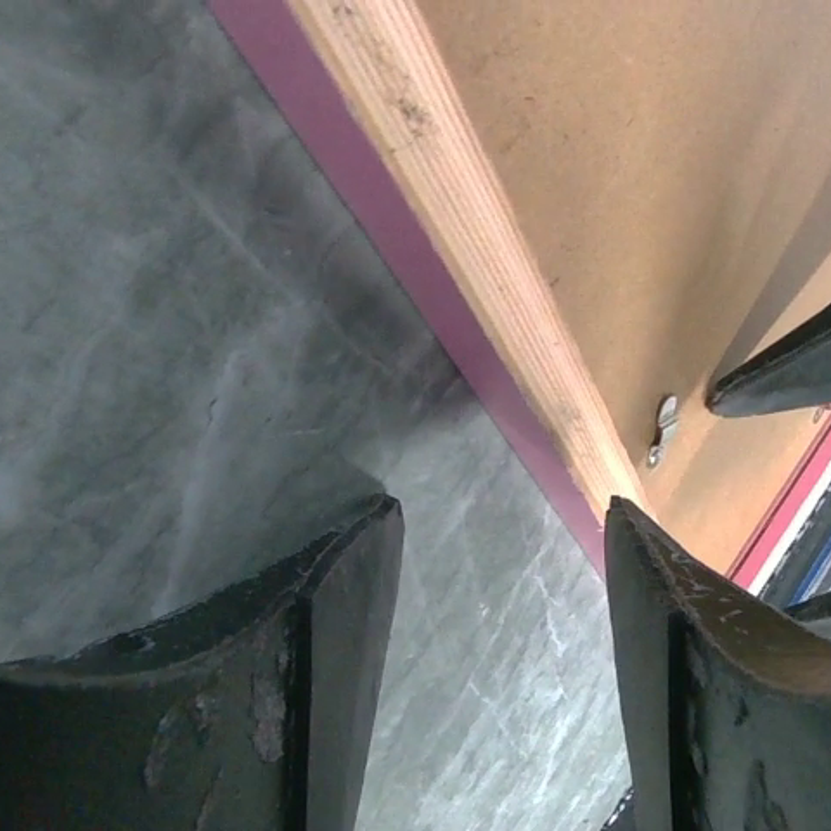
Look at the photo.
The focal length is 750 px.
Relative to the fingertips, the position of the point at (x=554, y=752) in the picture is lower.
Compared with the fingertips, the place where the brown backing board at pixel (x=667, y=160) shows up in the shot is higher.
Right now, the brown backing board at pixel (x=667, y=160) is 0.082m from the gripper tips.
